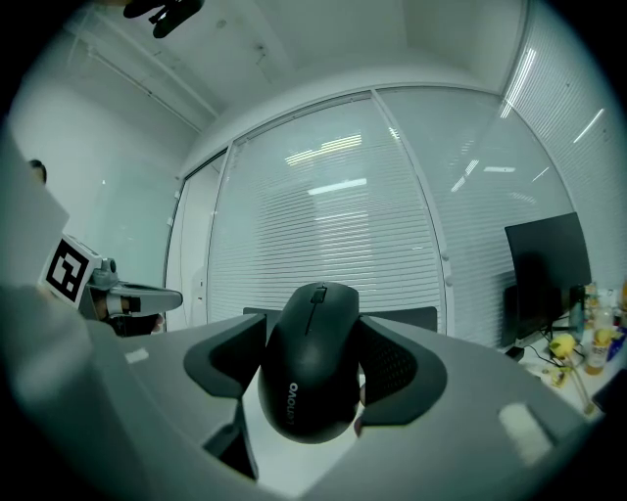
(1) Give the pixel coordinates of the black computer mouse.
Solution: <313, 363>
